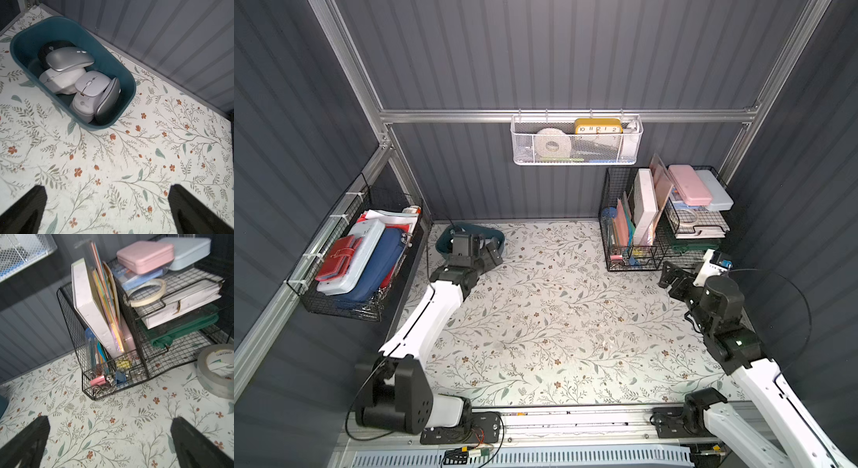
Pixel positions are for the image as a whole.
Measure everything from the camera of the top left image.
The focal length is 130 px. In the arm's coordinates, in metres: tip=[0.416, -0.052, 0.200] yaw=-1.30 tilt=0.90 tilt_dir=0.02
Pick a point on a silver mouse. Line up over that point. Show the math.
Silver mouse: pixel (69, 58)
Where the gripper would land: (77, 181)
Gap right in the picture ≈ -0.042 m
Gap up in the picture ≈ 0.226 m
Picture right, in the arm's axes = (cos(yaw), sin(yaw)) = (cos(-1.30), sin(-1.30)) = (0.267, -0.964)
Picture up, in the arm's axes = (-sin(yaw), cos(yaw)) = (0.964, 0.267)
Move = gap right × picture right + gap up × picture up = -0.042 × (0.267, -0.964) + 0.226 × (0.964, 0.267) = (0.207, 0.101) m
Target = tip + move = (0.416, -0.052) + (0.207, 0.101) = (0.623, 0.049) m
Distance to move = √(0.207² + 0.101²) = 0.230 m
Lined up before the move (within 0.02 m)? 0.230 ≥ 0.02, so no
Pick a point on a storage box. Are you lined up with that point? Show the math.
Storage box: pixel (124, 79)
Where the gripper would land: (77, 181)
Gap right in the picture ≈ 0.089 m
Gap up in the picture ≈ 0.209 m
Picture right, in the arm's axes = (cos(yaw), sin(yaw)) = (cos(-1.30), sin(-1.30)) = (0.267, -0.964)
Picture up, in the arm's axes = (-sin(yaw), cos(yaw)) = (0.964, 0.267)
Move = gap right × picture right + gap up × picture up = 0.089 × (0.267, -0.964) + 0.209 × (0.964, 0.267) = (0.225, -0.030) m
Target = tip + move = (0.416, -0.052) + (0.225, -0.030) = (0.641, -0.082) m
Distance to move = √(0.225² + (-0.030)²) = 0.227 m
Lined up (within 0.02 m)? 0.227 ≥ 0.02, so no
